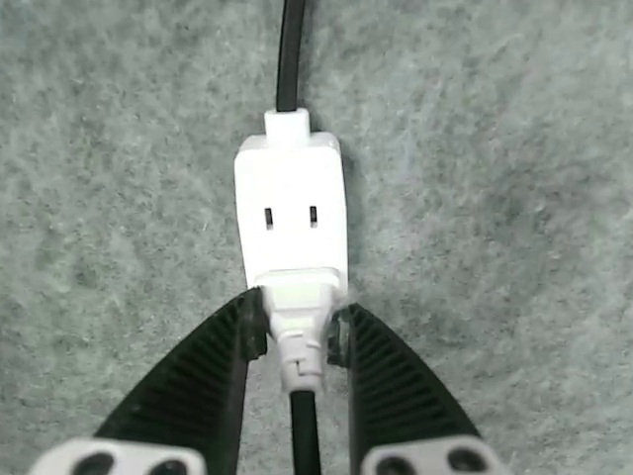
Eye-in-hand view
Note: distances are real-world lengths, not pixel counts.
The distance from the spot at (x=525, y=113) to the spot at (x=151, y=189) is 4.4 inches.
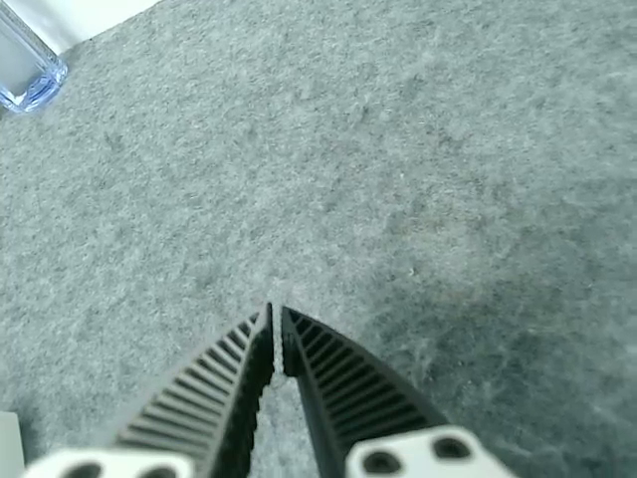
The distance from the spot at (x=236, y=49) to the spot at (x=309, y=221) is 6.4 inches.
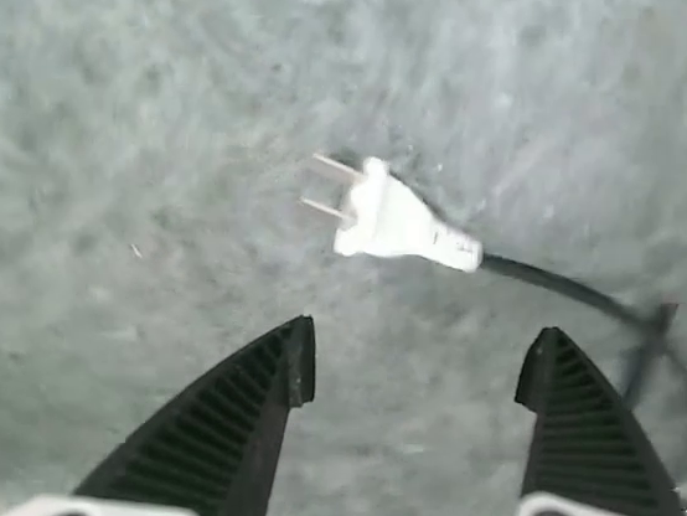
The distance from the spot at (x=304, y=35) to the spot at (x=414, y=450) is 5.3 inches.
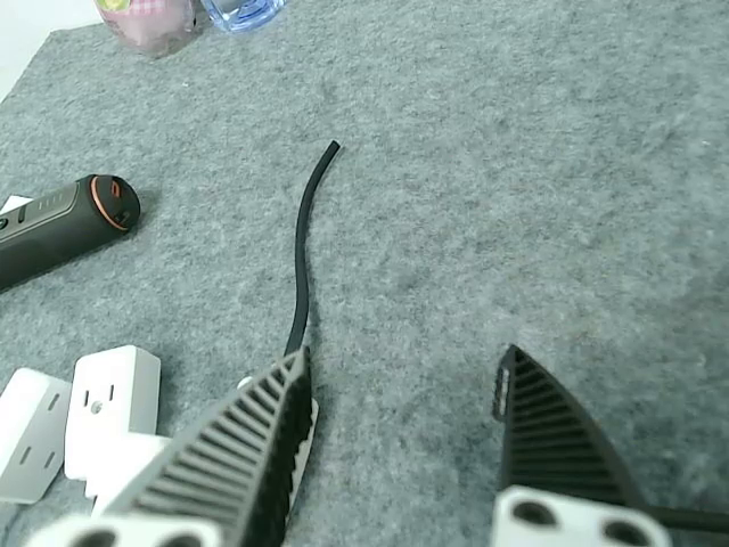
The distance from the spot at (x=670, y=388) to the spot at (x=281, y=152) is 8.5 inches.
